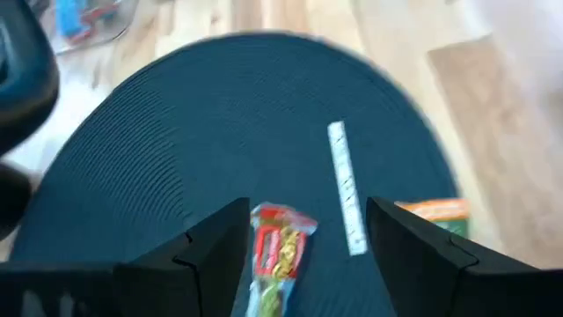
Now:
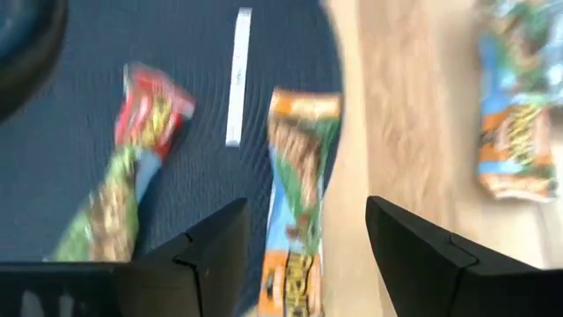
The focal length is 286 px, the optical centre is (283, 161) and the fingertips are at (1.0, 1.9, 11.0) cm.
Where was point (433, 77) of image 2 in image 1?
[551, 150]
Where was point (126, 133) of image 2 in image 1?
[261, 271]
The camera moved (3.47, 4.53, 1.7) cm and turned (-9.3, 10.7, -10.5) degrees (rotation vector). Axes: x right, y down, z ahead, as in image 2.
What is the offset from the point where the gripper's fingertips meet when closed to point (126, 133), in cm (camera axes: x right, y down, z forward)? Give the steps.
In image 1: (261, 271)
Lens distortion: small
Corrected for the turn = (261, 271) rotated by (9.3, -10.7, 10.5) degrees = (193, 213)
Shift in y = 213 - 133 = 80 px
Pixels from centre = 213 - 161 = 52 px
Depth = (focal length * move down - pixels from centre * move ahead) / shift = (286 * 4.53 - 52 * 1.7) / 80 = (1295.58 - 88.4) / 80 = 1207.18 / 80 = 15.1 cm
Right of the camera = (x - centre x) * depth / focal length = (126 - 283) * 15.1 / 286 = -8.3 cm
Down from the camera = (y - centre y) * depth / focal length = (133 - 161) * 15.1 / 286 = -1.5 cm
From the fingertips = (right, down, depth) - fingertips = (-8.3, -1.5, 15.1) - (1.0, 1.9, 11.0) = (-9.3, -3.4, 4.1) cm
Between the fingers? no
